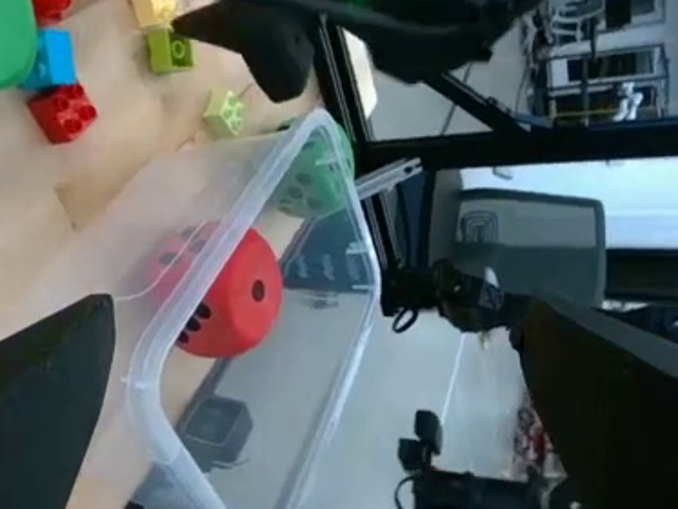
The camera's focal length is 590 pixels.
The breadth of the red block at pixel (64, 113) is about 3.6 cm.
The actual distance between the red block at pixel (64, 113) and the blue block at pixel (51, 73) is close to 3.0 cm.
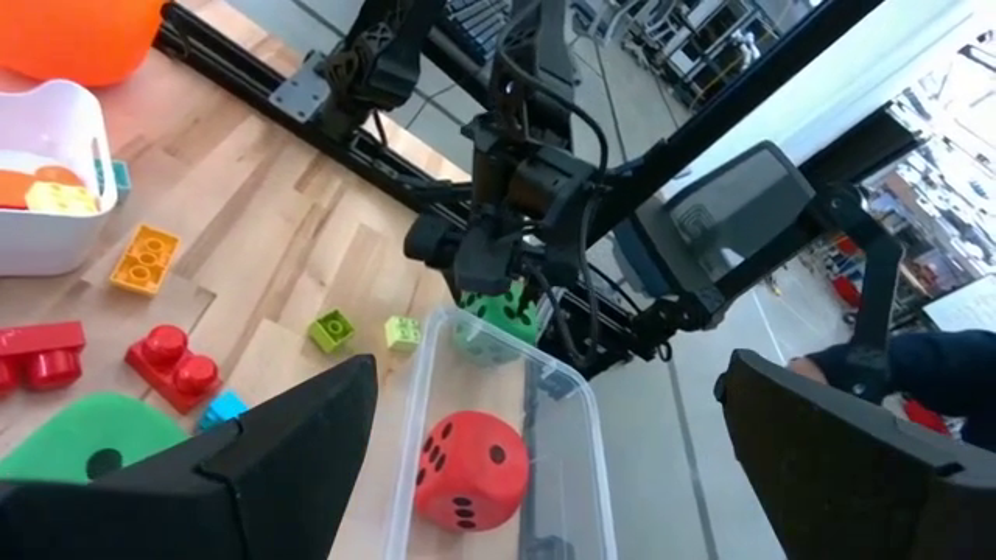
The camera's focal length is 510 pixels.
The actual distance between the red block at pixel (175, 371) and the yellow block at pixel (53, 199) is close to 14.5 cm.
